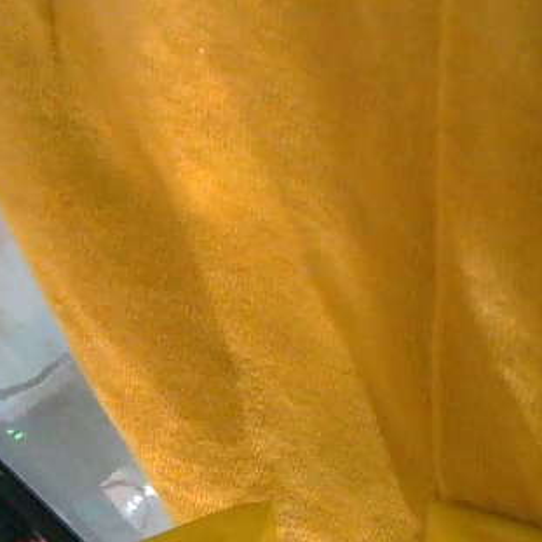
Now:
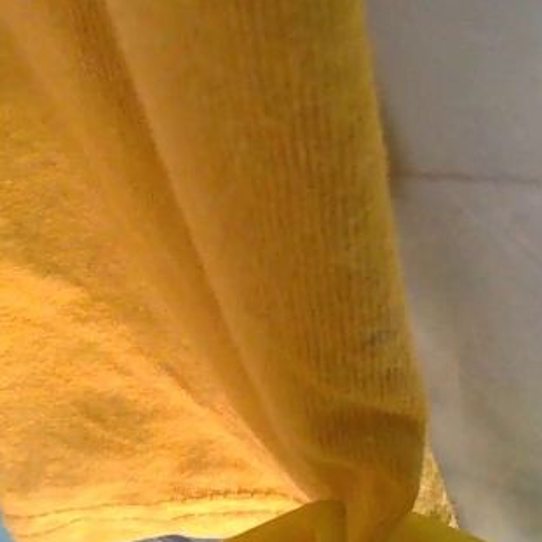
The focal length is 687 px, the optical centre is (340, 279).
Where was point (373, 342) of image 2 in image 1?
moved
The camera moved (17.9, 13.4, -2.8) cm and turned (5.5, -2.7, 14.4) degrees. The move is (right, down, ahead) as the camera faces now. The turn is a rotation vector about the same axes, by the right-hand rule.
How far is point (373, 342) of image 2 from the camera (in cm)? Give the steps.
Match in image 1: it moved, so can't triangulate
Depth ≈ 7.2 cm
